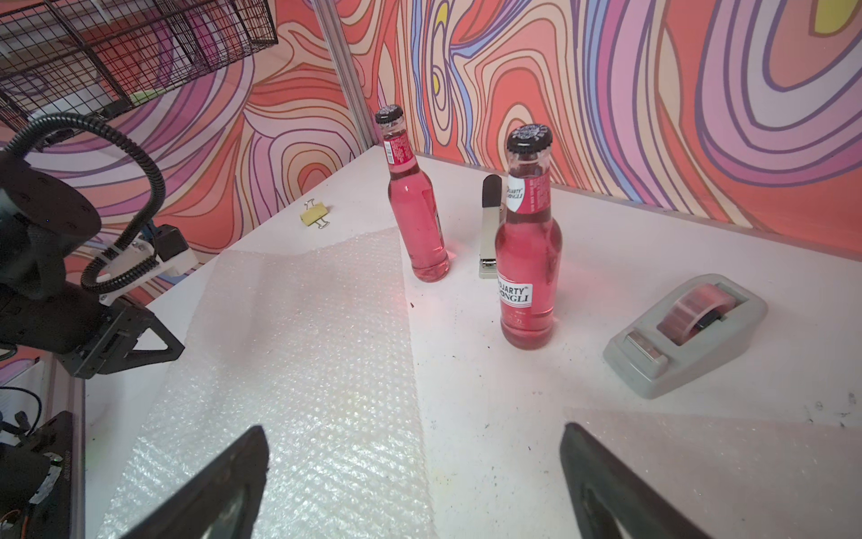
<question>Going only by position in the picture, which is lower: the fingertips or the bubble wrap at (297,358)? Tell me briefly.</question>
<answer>The fingertips are lower in the picture.</answer>
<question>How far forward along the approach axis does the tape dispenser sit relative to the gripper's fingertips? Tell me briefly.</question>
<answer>0.155m in the pointing direction.</answer>
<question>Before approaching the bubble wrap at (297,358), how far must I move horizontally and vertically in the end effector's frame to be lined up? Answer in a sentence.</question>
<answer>Aligning the claw with the bubble wrap at (297,358) in the gripper's frame takes 0.159m to the left and 0.183m down.</answer>
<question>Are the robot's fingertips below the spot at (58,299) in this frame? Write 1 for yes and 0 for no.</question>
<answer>1.</answer>
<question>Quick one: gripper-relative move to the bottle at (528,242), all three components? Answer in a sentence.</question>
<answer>The fingertips need to go 0.084m to the right, 0.000m up and 0.158m forward.</answer>
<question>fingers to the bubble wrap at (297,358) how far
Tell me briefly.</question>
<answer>Approximately 0.340m.</answer>
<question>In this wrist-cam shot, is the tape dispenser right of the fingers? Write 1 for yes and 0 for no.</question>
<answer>1</answer>
